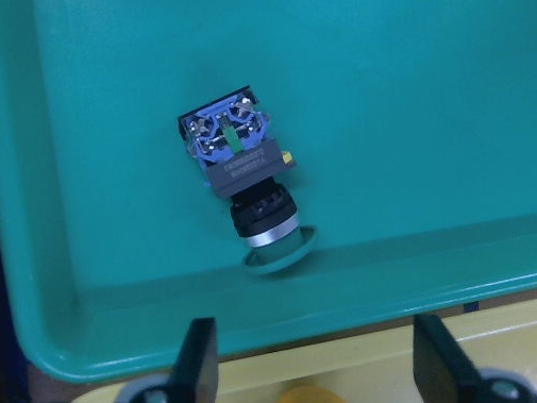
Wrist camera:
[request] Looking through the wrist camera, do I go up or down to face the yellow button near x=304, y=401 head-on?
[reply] down
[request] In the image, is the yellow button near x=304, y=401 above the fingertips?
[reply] no
